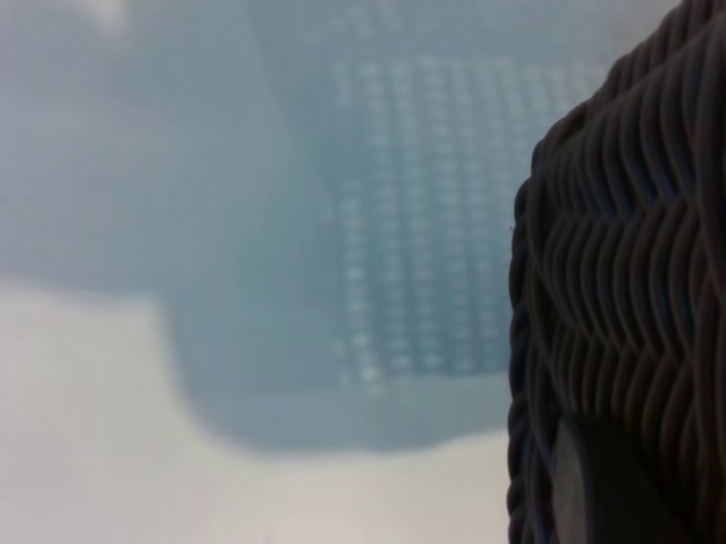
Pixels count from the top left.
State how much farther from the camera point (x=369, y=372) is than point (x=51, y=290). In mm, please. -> 30
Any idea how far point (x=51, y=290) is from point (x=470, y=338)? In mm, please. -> 142
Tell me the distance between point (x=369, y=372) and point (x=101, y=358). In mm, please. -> 87
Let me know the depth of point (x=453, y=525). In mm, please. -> 214
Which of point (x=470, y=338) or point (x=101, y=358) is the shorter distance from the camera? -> point (x=101, y=358)
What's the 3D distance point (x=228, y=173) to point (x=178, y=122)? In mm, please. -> 23
